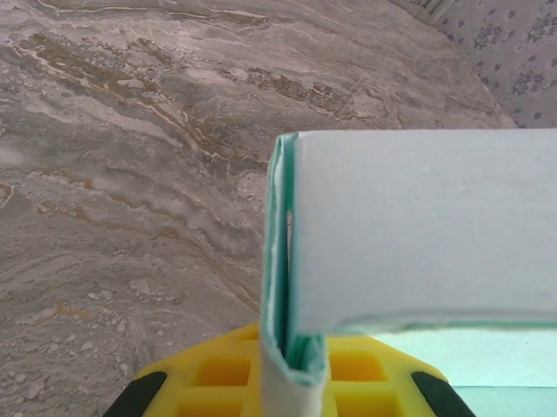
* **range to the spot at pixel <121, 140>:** 0.210 m
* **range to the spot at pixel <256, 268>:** 0.210 m
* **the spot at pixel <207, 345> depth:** 0.073 m
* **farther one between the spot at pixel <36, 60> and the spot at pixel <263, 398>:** the spot at pixel <36, 60>
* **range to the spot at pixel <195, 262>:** 0.194 m
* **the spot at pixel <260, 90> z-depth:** 0.295 m
